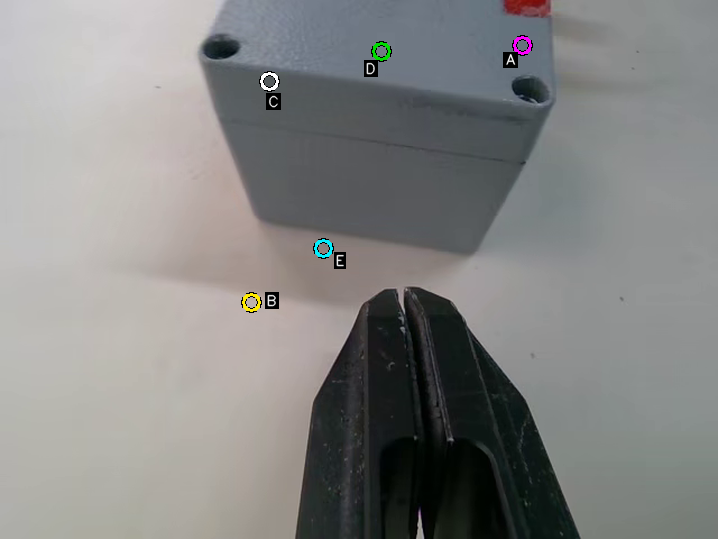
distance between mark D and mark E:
2.5in
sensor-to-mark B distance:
5.0in
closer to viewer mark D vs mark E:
mark D
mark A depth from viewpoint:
3.7in
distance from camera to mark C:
3.6in
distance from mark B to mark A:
3.7in
